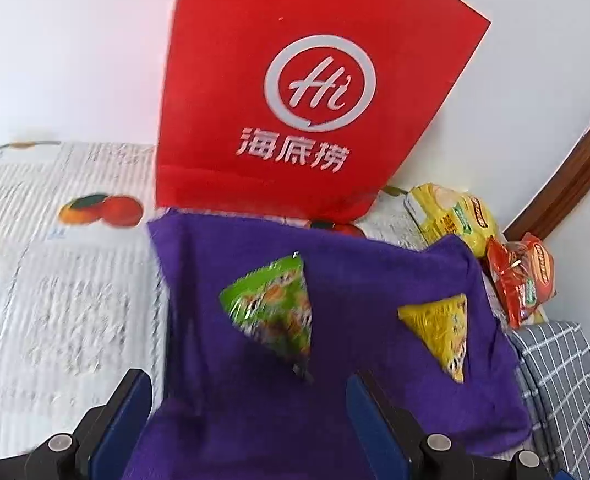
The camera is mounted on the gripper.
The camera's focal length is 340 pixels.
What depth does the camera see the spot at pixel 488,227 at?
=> approximately 17.8 inches
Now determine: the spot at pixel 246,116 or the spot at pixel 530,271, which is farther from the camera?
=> the spot at pixel 530,271
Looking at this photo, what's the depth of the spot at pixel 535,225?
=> approximately 23.1 inches
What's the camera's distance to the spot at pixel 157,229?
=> approximately 9.6 inches
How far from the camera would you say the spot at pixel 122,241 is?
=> approximately 10.4 inches
